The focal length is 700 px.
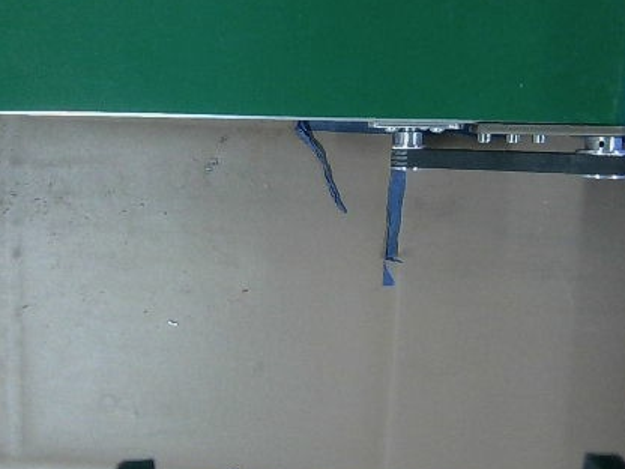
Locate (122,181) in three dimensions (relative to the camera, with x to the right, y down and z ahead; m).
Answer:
(-0.122, -0.034, 0.448)

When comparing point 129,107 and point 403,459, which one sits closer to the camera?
point 129,107

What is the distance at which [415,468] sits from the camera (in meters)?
0.468

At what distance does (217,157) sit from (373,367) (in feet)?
0.558

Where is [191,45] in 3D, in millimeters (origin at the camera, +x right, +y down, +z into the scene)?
(-63, -99, 364)

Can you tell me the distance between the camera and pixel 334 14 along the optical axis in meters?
0.358

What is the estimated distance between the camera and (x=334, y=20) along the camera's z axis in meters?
0.359

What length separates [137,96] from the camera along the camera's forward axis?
369 mm

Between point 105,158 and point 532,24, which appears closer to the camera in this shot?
point 532,24

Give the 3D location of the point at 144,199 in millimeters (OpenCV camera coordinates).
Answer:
(-108, -23, 450)

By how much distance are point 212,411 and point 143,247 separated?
0.119 m

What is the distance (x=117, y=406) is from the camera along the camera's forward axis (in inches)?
18.62

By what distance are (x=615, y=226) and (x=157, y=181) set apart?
290mm

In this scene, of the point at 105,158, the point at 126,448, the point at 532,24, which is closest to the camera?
the point at 532,24

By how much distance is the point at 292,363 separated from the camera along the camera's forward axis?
46.2 cm

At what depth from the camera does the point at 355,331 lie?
17.95 inches

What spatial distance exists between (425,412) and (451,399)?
1.9cm

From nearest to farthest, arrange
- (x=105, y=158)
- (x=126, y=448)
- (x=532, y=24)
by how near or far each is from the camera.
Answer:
(x=532, y=24)
(x=105, y=158)
(x=126, y=448)

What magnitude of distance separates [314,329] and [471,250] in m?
0.113

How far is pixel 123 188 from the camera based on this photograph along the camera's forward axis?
44.9cm

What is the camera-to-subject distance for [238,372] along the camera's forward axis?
465 millimetres

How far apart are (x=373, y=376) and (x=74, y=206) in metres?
0.224
